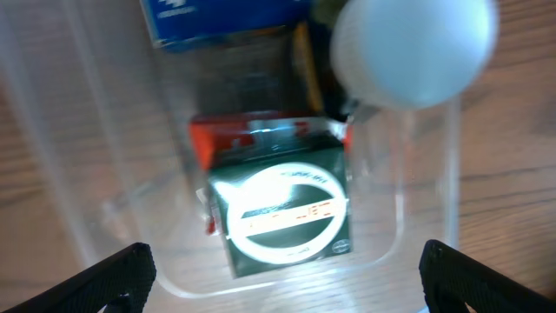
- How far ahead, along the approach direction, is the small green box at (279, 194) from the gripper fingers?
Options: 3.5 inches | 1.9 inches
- 1.9 inches
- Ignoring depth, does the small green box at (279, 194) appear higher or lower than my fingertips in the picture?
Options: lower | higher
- higher
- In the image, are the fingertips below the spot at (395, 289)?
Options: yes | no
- no
